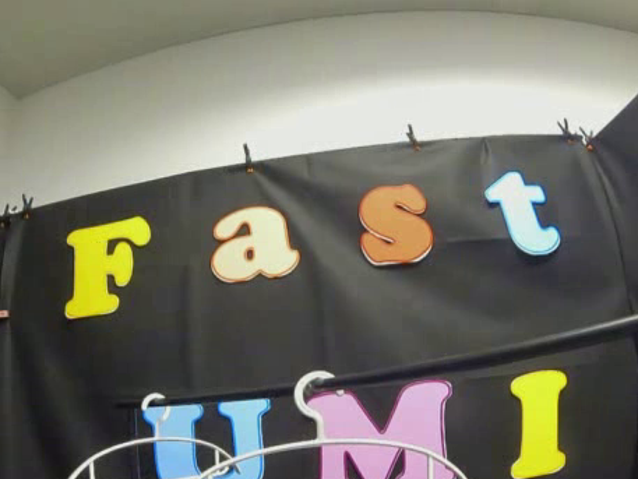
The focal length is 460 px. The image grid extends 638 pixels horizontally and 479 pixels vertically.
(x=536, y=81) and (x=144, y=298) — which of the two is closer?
(x=144, y=298)

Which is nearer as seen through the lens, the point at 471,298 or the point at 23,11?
the point at 471,298

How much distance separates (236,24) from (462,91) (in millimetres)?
1135

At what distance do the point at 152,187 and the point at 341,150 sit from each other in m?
0.581

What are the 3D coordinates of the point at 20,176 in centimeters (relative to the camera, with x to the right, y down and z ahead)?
(-130.5, -37.8, 167.6)

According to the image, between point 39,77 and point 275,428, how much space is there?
2265 millimetres

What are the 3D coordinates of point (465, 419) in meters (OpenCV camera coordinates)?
(0.377, 0.460, 0.958)

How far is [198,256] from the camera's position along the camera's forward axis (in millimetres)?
1179

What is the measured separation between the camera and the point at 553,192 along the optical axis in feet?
4.119

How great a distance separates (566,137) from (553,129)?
0.074 meters

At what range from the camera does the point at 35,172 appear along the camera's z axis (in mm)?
1684

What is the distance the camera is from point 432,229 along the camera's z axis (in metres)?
1.202

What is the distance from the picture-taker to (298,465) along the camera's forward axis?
0.924m

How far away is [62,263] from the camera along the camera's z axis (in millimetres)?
1157

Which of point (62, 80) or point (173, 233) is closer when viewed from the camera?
point (173, 233)

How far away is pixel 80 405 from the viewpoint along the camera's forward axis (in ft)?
3.215

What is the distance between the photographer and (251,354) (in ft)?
3.473

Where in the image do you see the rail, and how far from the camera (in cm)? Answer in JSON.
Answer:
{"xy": [453, 362], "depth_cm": 43.0}
